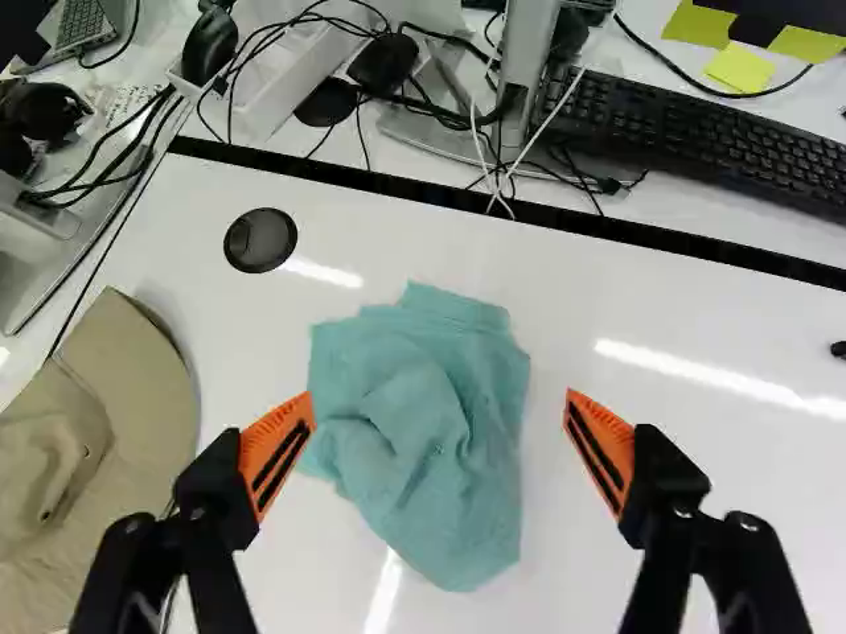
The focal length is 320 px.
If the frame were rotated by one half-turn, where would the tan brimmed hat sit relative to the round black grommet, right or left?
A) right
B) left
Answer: A
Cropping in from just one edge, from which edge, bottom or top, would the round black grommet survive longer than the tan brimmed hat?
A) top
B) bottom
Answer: B
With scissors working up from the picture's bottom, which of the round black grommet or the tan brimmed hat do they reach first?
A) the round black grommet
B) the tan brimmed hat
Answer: B
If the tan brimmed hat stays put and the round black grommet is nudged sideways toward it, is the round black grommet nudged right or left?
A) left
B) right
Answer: A
